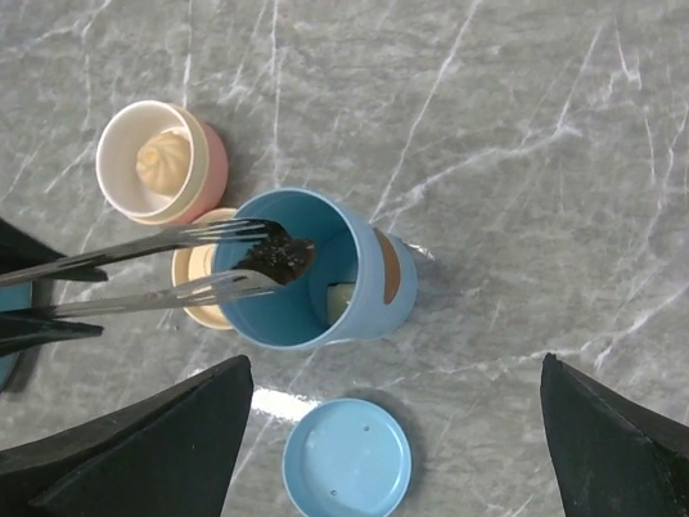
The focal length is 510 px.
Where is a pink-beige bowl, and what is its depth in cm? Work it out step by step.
Pixel: (145, 118)
Edge pixels: (97, 162), (226, 162)
Size in pixels = 226 − 97 = 129 px
True size ≈ 12.2 cm
Depth = focal length × true size ÷ size in pixels = 510 × 12.2 ÷ 129 = 48.2 cm
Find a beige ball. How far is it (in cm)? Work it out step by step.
Pixel: (162, 161)
Edge pixels: (163, 133), (163, 193)
Size in pixels = 193 − 133 = 60 px
True size ≈ 5.6 cm
Depth = focal length × true size ÷ size in pixels = 510 × 5.6 ÷ 60 = 47.6 cm
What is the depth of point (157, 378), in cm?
52.5
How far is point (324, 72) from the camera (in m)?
0.488
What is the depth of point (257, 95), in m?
0.504
